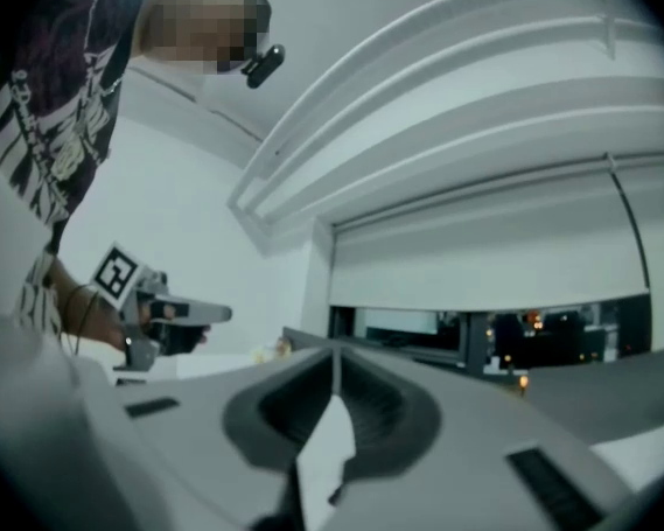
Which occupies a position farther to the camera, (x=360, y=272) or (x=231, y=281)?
(x=231, y=281)

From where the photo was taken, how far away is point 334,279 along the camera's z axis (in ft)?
4.147

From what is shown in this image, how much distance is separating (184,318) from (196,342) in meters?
0.065

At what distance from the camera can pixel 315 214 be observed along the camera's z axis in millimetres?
1288

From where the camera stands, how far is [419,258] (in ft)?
2.780

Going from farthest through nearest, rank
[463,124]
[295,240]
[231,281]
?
[231,281] → [295,240] → [463,124]

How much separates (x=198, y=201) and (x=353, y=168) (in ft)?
4.735

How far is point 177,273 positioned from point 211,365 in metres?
0.918

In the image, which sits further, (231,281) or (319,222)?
(231,281)

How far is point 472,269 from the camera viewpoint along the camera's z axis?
25.58 inches

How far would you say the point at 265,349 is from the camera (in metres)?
0.859

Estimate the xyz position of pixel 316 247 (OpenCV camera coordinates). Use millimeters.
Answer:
(-109, -125, 1250)

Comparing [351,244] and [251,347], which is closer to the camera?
[351,244]

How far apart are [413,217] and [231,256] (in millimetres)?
1588

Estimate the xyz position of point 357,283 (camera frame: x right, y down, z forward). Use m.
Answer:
(0.162, 0.111, 1.100)

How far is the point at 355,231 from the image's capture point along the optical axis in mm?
1228

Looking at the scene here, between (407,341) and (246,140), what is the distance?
2793mm

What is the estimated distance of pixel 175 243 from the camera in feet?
4.017

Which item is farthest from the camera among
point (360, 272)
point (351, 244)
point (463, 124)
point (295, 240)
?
point (295, 240)

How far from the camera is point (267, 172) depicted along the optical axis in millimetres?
2073

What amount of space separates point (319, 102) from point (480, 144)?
73.5cm

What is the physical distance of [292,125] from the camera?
766 mm

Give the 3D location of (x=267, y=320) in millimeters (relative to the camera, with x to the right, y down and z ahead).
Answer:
(-550, 469, 1425)
